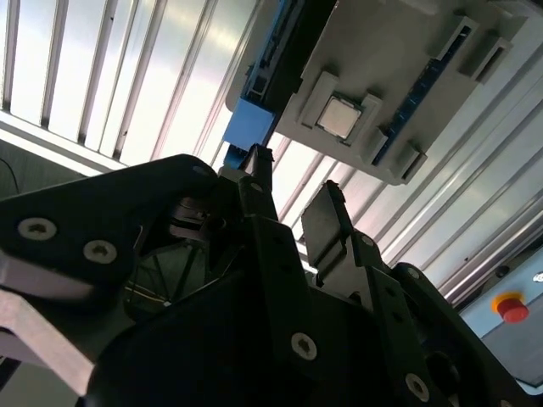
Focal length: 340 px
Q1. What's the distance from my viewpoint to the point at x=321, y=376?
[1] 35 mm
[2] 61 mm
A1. 2

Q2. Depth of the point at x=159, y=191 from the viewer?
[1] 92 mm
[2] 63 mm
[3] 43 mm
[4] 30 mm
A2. 1

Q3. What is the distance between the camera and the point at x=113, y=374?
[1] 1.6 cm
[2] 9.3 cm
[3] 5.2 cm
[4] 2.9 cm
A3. 3

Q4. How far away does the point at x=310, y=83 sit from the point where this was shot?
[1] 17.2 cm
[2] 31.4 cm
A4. 2

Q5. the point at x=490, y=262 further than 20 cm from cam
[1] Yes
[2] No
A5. 1

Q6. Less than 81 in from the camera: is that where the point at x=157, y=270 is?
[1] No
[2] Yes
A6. 2

